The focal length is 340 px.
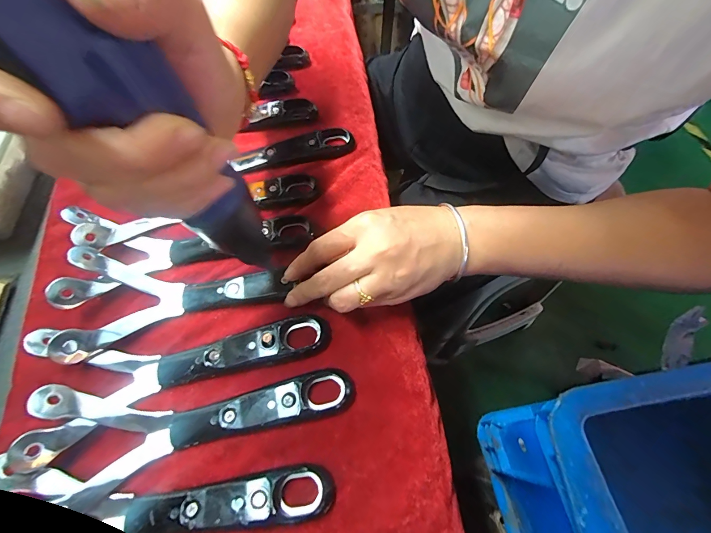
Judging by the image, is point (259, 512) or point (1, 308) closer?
point (259, 512)

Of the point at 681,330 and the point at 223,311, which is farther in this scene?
the point at 681,330

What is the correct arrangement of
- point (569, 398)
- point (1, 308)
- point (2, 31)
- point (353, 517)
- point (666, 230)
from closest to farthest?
1. point (2, 31)
2. point (569, 398)
3. point (353, 517)
4. point (666, 230)
5. point (1, 308)

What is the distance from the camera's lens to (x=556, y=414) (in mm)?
184

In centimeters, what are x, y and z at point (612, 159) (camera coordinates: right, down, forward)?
(27.1, -11.3, 35.5)

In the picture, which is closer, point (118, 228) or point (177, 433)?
point (177, 433)

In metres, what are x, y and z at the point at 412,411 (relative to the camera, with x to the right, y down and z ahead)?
(0.041, 0.105, 0.243)

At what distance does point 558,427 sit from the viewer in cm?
18.1

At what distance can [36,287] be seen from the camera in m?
0.28

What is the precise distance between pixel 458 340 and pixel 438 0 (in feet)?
2.30

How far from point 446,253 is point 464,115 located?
0.531 feet

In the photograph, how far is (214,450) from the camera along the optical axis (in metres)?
0.23

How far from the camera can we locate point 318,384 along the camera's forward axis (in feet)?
0.80

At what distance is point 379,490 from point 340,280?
139 mm

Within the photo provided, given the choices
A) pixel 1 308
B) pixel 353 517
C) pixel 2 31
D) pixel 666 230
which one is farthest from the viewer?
pixel 1 308

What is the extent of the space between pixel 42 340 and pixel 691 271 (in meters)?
0.44

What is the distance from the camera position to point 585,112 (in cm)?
22.0

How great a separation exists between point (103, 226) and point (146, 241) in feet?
0.11

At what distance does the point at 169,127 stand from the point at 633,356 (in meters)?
1.11

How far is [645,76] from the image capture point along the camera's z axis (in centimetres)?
17.9

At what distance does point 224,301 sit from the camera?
0.27 m

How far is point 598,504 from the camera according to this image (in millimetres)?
168

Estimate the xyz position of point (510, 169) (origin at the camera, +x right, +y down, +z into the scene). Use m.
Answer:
(0.160, -0.099, 0.346)
